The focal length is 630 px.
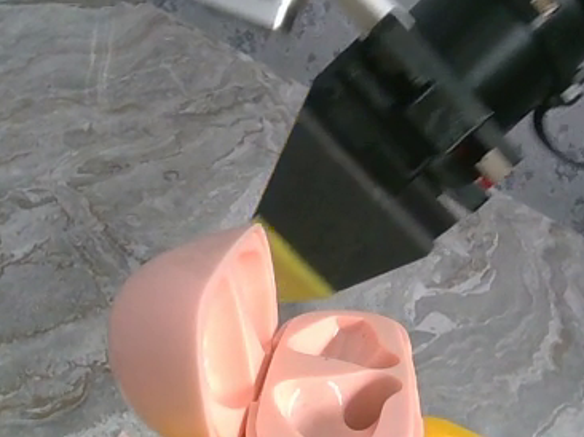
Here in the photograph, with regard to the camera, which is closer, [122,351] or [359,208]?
[122,351]

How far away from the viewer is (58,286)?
38.5 cm

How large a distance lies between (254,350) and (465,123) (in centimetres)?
12.1

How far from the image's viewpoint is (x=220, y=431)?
0.068 metres

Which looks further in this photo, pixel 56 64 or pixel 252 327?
pixel 56 64

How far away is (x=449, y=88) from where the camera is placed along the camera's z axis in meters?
0.178

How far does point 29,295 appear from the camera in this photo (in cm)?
37.4

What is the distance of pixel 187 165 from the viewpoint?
20.18 inches

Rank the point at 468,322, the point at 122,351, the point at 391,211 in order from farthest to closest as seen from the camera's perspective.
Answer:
the point at 468,322
the point at 391,211
the point at 122,351

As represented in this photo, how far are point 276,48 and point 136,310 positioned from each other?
2.345 feet

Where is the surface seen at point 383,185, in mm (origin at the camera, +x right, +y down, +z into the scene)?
(27, -10, 184)

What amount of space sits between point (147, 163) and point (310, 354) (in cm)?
43.9

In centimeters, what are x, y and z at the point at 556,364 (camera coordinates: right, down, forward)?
(20.2, 11.2, 47.0)

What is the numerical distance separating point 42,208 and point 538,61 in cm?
34.2

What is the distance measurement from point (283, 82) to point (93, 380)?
1.328 ft

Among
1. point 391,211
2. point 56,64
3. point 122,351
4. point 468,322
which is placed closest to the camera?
point 122,351

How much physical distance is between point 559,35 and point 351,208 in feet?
0.286

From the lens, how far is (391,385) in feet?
0.244

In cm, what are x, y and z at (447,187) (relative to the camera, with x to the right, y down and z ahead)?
(4.7, -0.9, 18.7)

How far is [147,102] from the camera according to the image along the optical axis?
0.559m

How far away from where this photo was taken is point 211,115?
0.575 metres

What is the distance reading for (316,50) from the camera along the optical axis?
73.0cm
